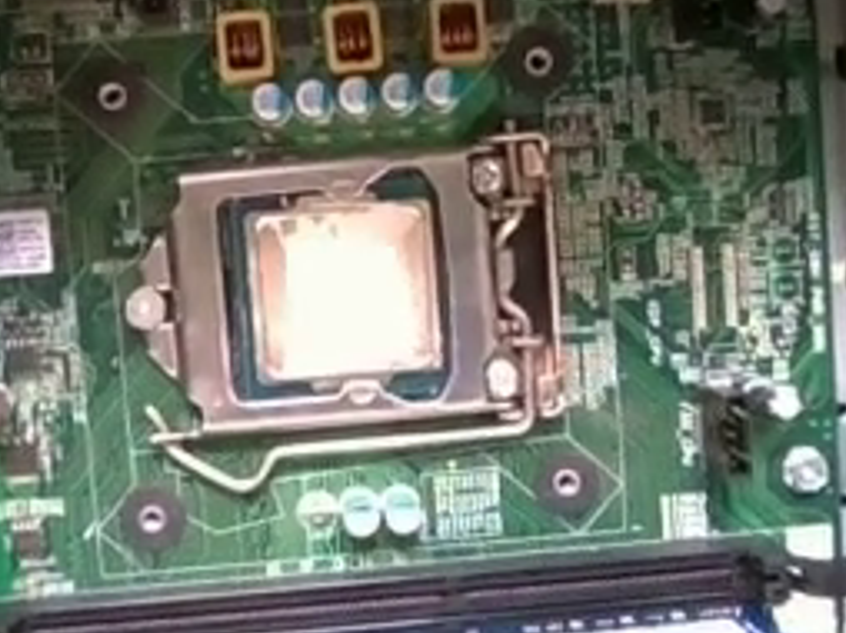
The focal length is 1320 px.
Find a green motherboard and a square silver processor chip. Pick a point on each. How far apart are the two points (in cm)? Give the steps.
Green motherboard: at (454, 54), depth ≈ 22.6 cm
Square silver processor chip: at (341, 268), depth ≈ 22.9 cm
Gap across the image ≈ 4.1 cm
Depth gap = 22.9 − 22.6 = 0.3 cm
Distance = √(gap across the image² + depth gap²) = √(4.1² + 0.3²) = 4.1 cm
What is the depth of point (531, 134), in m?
0.230
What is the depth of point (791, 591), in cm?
22.8
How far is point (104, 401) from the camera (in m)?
0.236
